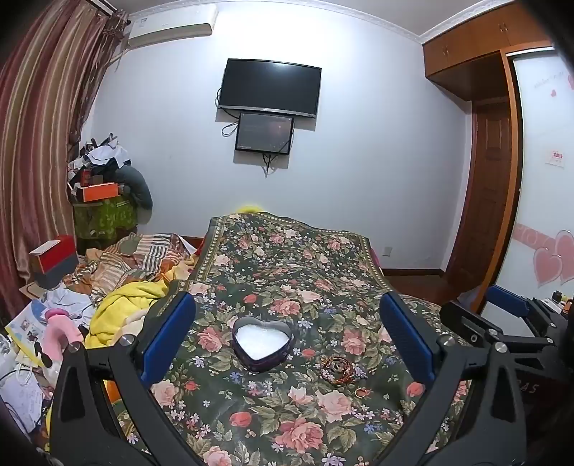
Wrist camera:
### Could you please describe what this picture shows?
The picture shows a cluttered bedroom with a floral-covered bed, a few small items resting on it, two screens on the far wall, and black and blue gripper fingers in the foreground.

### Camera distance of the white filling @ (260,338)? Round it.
Approximately 0.3 metres.

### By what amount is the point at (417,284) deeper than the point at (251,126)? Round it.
Roughly 0.4 metres.

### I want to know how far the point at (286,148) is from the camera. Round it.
1.5 metres from the camera.

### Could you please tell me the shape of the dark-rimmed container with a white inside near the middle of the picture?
Heart-shaped.

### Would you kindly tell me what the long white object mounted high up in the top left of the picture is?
An air conditioner.

